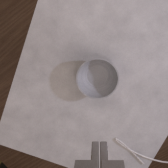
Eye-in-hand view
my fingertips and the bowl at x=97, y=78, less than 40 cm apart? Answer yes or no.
yes
